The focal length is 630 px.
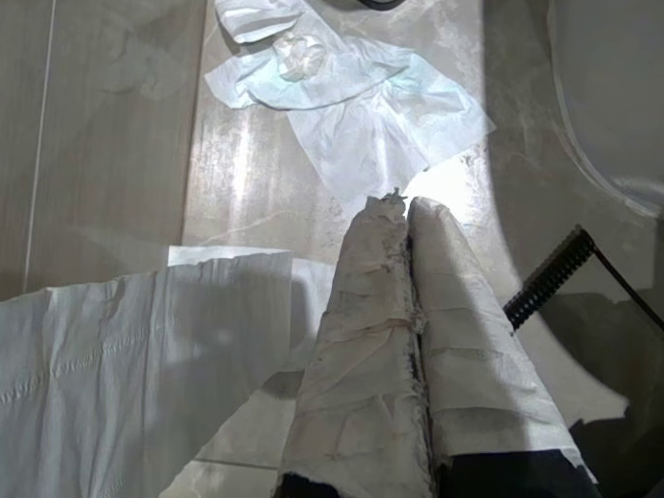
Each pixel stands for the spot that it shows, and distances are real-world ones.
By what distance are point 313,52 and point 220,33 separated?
9.4cm

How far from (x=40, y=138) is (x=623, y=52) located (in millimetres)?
425

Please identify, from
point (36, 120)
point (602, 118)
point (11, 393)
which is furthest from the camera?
point (602, 118)

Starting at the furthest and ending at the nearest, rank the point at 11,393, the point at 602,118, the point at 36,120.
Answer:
1. the point at 602,118
2. the point at 36,120
3. the point at 11,393

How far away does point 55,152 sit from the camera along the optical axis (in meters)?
0.359

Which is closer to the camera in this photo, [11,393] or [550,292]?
[11,393]

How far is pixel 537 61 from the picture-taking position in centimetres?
60.7

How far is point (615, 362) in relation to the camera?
0.610 metres

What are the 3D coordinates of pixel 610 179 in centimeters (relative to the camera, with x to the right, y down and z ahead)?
(27.0, -6.7, 59.4)

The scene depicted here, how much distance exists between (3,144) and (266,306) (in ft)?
0.728

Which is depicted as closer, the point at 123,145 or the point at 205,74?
the point at 123,145

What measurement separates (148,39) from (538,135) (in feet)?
1.216

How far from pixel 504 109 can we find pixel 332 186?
18.4cm

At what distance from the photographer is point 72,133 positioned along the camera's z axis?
376mm

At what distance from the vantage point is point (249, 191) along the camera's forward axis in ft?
2.021

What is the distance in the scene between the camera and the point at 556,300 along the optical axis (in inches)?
23.96

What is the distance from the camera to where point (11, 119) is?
313mm

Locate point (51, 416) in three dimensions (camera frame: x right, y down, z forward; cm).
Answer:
(-7.6, 4.5, 16.9)

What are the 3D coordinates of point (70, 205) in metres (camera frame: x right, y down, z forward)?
(-0.160, -0.027, 0.386)

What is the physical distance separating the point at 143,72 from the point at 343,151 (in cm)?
20.8

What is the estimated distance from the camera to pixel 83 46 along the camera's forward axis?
1.231 feet

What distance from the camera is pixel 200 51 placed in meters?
0.610

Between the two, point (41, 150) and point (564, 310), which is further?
point (564, 310)
